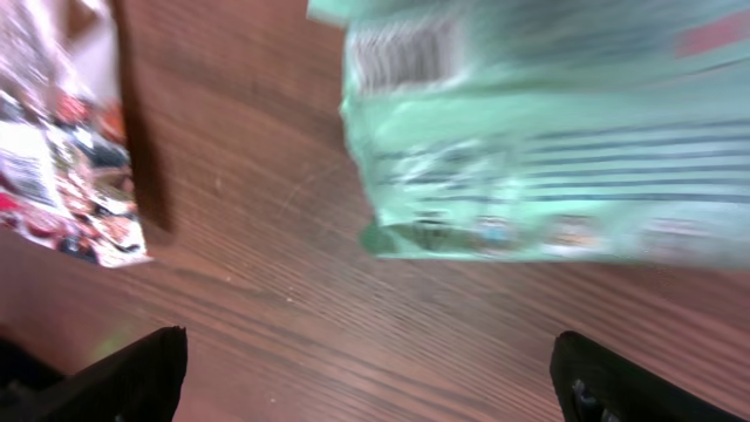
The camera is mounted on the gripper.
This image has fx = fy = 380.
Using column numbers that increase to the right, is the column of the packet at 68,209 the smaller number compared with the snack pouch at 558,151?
yes
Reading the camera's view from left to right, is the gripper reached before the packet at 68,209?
no
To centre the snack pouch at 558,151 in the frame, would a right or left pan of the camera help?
right
